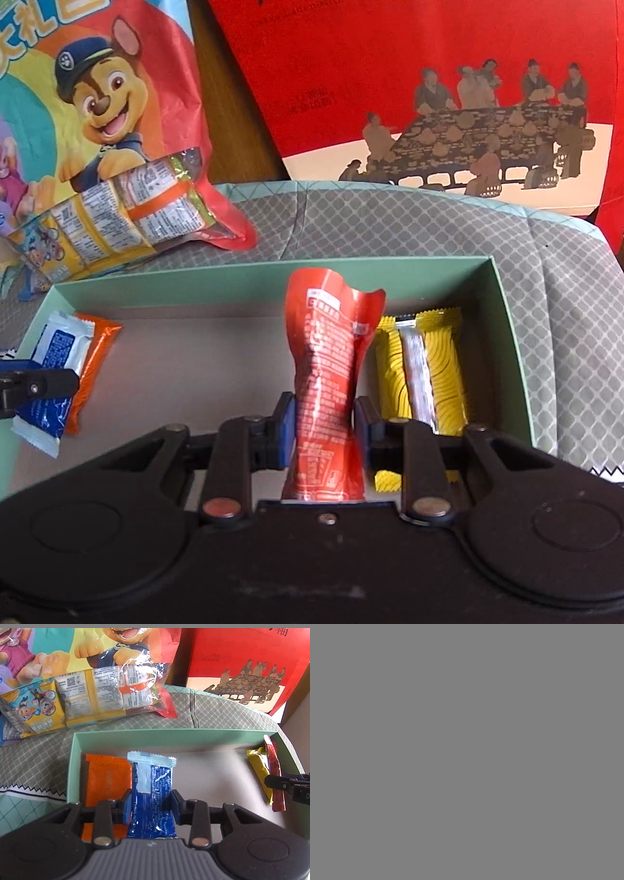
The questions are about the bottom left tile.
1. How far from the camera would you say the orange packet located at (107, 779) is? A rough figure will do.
approx. 20 centimeters
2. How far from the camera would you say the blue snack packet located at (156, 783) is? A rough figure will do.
approx. 15 centimeters
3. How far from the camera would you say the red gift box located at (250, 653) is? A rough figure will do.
approx. 28 centimeters
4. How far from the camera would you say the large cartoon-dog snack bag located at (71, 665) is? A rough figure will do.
approx. 18 centimeters
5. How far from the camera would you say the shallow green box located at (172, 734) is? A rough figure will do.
approx. 23 centimeters
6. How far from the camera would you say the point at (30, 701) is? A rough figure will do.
approx. 19 centimeters
